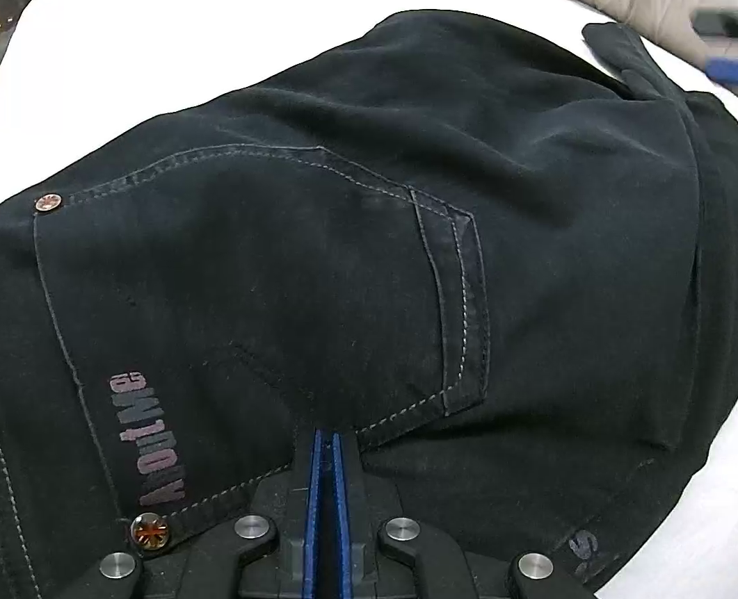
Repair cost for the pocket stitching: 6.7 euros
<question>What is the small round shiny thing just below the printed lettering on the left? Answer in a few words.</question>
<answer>A metal rivet or button</answer>
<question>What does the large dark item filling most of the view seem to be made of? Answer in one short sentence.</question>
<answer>It seems to be made of dark fabric, possibly denim.</answer>
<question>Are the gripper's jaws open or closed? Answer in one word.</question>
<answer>Closed</answer>
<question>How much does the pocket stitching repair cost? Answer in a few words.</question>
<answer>6.7 euros</answer>
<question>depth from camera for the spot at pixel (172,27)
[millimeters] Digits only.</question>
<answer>313</answer>
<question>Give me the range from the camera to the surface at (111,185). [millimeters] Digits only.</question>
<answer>118</answer>
